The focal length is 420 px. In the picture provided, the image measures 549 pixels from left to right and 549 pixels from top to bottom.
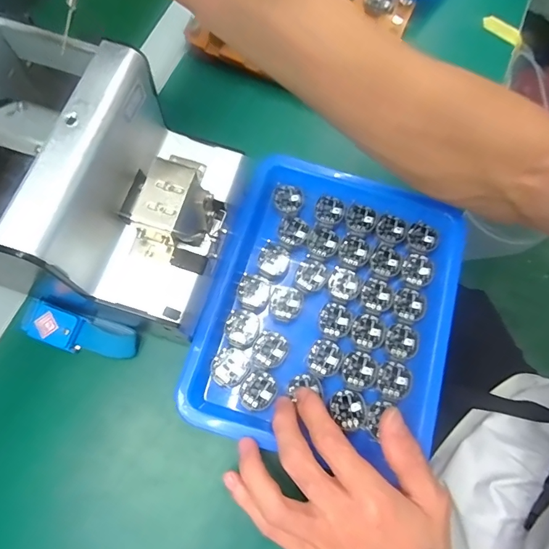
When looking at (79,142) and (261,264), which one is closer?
(79,142)

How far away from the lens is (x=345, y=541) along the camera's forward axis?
237 millimetres

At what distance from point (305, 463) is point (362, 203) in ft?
0.666

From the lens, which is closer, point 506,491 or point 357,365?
point 357,365

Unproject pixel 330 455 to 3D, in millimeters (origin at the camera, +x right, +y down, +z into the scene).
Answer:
(34, 108, 251)

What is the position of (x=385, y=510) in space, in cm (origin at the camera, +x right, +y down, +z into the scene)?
(6.2, 13.1, 23.3)

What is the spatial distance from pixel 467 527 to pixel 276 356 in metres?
0.293

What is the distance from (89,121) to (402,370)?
9.99 inches

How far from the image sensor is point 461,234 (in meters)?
0.324

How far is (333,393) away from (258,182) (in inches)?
6.71

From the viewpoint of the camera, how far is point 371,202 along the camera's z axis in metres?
0.343

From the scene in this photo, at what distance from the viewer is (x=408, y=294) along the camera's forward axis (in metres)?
0.324

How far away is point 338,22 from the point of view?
21.1 cm

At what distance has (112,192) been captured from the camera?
260 millimetres

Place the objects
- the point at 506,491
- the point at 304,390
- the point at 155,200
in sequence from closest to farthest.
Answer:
the point at 155,200 < the point at 304,390 < the point at 506,491

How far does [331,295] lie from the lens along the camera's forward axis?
1.053 feet

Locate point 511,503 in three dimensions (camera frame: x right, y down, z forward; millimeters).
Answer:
(236, 228, 418)

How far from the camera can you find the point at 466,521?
41.7 centimetres

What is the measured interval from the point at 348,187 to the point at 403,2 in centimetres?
22.1

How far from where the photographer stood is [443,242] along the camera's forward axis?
33.1 centimetres

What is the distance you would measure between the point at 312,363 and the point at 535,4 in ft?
2.416

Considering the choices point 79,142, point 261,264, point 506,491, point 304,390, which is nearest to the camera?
point 79,142
